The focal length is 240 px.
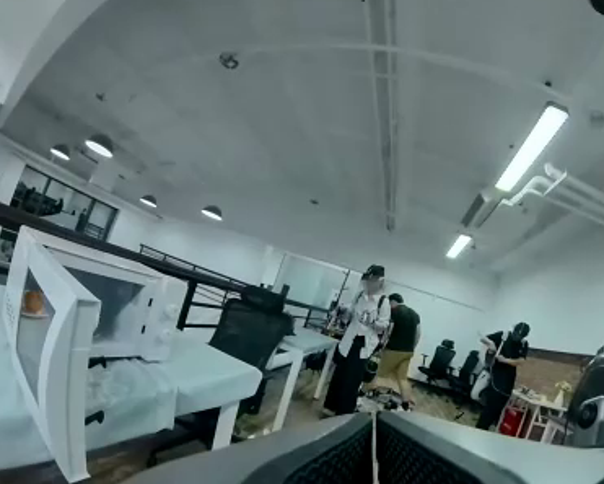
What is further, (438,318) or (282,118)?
(438,318)

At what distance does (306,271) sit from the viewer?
5.562 meters

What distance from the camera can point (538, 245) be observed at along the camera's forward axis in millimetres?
2916

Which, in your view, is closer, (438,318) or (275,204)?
(438,318)

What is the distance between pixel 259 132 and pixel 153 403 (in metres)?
4.048

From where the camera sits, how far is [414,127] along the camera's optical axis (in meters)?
2.718

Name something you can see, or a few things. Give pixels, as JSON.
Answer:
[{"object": "microwave", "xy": [106, 316]}]

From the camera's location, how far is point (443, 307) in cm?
475.6

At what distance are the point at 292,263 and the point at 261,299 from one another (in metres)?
3.903

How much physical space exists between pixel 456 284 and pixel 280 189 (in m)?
4.464

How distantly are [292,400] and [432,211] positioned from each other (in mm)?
3917

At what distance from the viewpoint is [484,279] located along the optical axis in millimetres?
4629

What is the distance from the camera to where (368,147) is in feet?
11.209

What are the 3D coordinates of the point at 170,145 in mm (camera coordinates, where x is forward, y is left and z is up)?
(4824, 2606, 1919)

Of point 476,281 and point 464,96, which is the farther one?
point 476,281

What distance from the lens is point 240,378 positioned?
0.834 m

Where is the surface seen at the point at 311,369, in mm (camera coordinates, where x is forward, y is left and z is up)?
(3139, -75, -1746)

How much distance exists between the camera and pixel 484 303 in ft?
14.686
